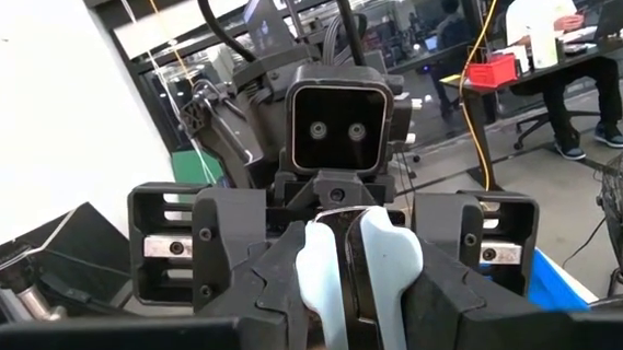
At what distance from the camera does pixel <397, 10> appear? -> 137.0 in
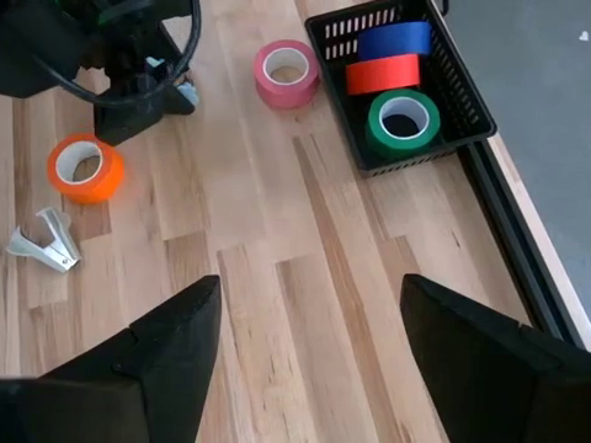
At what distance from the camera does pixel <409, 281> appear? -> 4.1 in
